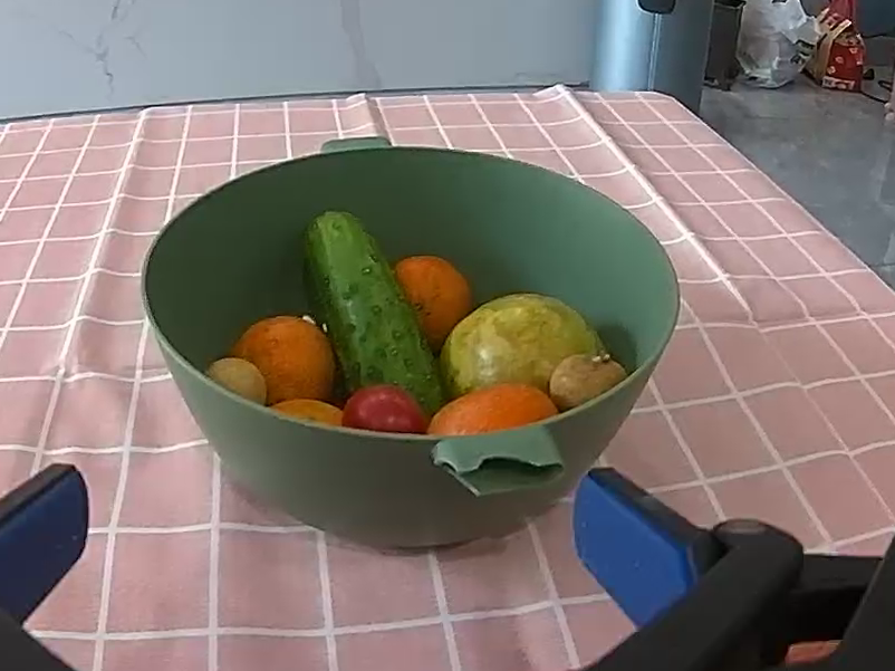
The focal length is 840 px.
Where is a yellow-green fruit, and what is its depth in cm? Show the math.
Pixel: (517, 337)
Edges: (444, 349), (597, 338)
Size in pixels = √((597 − 444)² + (349 − 338)²) = 153 px
Actual size ≈ 5.7 cm
Depth = focal length × actual size / size in pixels = 840 × 5.7 / 153 = 31.3 cm
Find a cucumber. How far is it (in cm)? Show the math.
Pixel: (362, 307)
Edges: (329, 335), (406, 301)
Size in pixels = √((406 − 329)² + (335 − 301)²) = 84 px
Actual size ≈ 3.2 cm
Depth = focal length × actual size / size in pixels = 840 × 3.2 / 84 = 32.0 cm
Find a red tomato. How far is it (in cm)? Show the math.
Pixel: (368, 403)
Edges: (345, 406), (422, 411)
Size in pixels = √((422 − 345)² + (411 − 406)²) = 77 px
Actual size ≈ 2.5 cm
Depth = focal length × actual size / size in pixels = 840 × 2.5 / 77 = 27.3 cm
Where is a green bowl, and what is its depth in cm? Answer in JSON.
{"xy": [517, 227], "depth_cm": 36.2}
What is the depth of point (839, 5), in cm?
187.4
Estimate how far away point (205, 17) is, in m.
1.69
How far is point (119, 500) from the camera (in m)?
0.30
